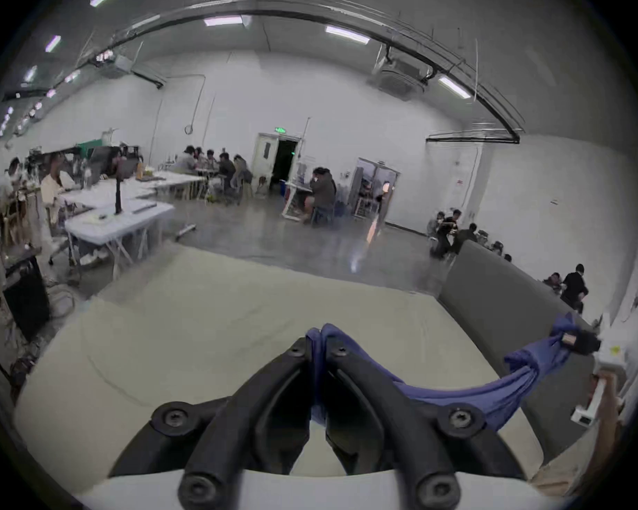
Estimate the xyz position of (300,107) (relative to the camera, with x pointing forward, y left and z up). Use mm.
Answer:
(5348, 602, 4892)

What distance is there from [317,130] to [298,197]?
3.245 meters

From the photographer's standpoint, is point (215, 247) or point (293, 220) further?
point (293, 220)

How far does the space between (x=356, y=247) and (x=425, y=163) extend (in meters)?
5.441

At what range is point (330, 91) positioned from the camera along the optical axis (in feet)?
16.943

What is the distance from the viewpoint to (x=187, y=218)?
2831 mm

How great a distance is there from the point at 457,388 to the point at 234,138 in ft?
24.725

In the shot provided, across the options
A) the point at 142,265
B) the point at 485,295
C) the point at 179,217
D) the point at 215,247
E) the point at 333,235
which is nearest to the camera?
the point at 142,265

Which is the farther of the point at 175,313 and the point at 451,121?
the point at 451,121

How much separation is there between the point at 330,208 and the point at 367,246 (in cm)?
114.4

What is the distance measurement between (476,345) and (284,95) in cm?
752.4

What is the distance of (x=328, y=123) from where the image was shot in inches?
223.35

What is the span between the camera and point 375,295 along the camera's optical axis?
3.861ft

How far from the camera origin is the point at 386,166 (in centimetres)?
642.9

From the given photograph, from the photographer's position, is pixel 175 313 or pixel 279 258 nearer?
pixel 175 313

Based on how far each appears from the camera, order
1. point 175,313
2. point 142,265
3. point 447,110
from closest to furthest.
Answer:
point 175,313
point 142,265
point 447,110

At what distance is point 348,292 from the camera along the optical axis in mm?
1143

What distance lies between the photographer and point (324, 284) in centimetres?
115.7

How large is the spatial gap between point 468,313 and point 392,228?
250.51 inches

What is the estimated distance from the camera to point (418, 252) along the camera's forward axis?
498.6cm

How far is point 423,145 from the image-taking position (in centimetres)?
612.4

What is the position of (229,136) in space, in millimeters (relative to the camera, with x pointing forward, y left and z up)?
(5457, 3033, 4023)

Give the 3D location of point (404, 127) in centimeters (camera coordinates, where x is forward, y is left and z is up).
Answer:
(582.1, -315.1, 467.7)
